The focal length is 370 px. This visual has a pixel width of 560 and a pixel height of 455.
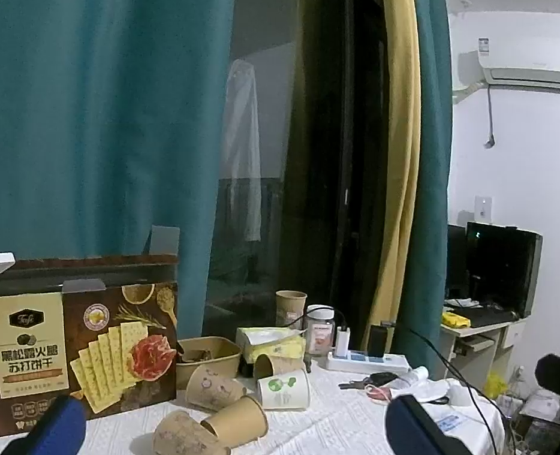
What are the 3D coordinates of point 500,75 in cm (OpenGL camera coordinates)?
(141.2, 102.1, -189.7)

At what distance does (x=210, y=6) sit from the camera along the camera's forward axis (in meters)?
0.609

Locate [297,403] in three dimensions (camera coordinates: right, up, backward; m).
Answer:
(0.034, -0.293, -0.570)

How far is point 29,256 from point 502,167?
2.363 metres

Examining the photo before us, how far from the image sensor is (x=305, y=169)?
4.906ft

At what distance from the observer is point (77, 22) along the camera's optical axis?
0.500 meters

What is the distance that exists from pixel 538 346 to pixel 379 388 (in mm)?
1736

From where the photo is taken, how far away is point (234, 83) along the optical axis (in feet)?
4.558

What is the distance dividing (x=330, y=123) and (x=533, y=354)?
174.5 cm

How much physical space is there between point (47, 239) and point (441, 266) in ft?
3.896

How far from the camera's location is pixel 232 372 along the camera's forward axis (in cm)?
68.2

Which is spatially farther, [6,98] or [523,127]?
[523,127]

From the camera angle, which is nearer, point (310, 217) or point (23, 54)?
point (23, 54)

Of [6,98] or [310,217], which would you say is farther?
[310,217]

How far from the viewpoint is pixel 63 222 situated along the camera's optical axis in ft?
1.782

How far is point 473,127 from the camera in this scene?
2122 millimetres

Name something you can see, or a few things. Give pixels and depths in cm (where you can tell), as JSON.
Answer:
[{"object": "brown cracker box", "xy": [75, 344], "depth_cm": 44.9}, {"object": "white power strip", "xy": [367, 361], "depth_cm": 77.0}, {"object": "patterned cup", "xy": [190, 445], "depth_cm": 37.7}, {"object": "kraft paper bowl", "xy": [208, 356]}]

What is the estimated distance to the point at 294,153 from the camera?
153.4 cm
